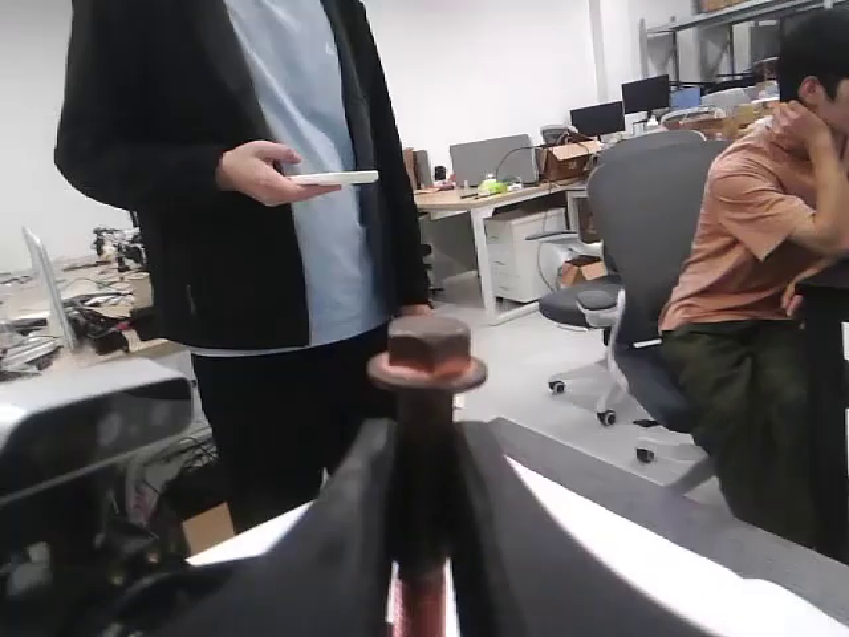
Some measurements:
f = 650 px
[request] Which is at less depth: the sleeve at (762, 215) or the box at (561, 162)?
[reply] sleeve
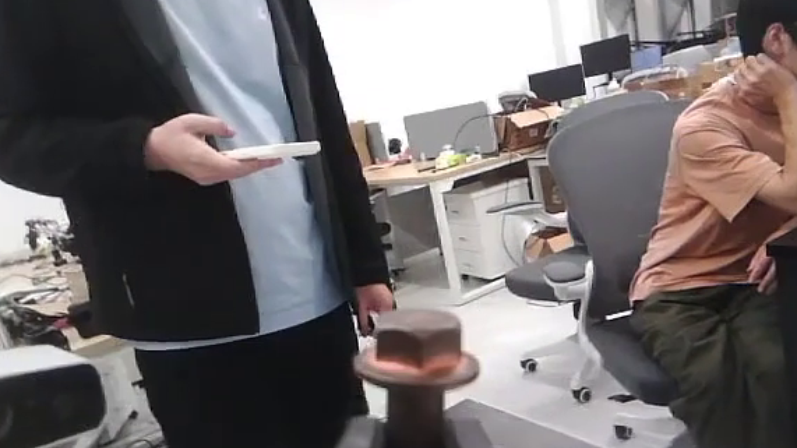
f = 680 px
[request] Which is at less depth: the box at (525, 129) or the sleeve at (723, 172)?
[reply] sleeve
